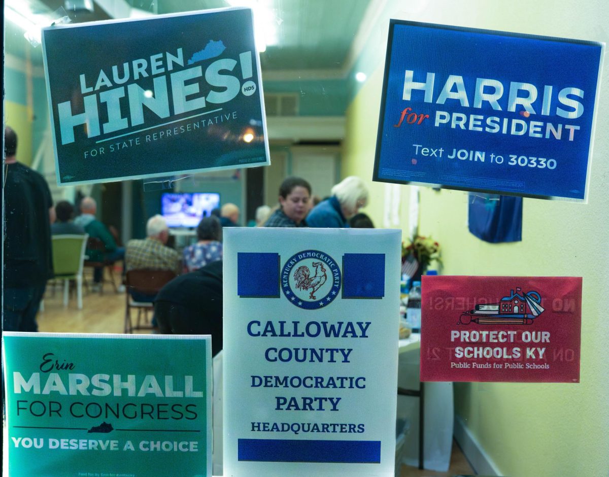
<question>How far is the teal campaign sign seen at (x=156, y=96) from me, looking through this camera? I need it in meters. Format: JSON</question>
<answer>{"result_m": 2.488}</answer>
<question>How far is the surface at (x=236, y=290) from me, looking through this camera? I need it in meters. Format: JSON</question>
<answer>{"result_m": 2.439}</answer>
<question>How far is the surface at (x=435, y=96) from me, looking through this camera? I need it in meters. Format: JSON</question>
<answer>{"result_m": 2.450}</answer>
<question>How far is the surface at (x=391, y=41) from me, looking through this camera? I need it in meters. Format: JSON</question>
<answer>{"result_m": 2.470}</answer>
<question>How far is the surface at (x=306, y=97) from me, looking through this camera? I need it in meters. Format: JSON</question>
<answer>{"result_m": 2.640}</answer>
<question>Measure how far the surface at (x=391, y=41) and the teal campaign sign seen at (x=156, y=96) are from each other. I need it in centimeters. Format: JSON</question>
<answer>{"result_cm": 70.6}</answer>
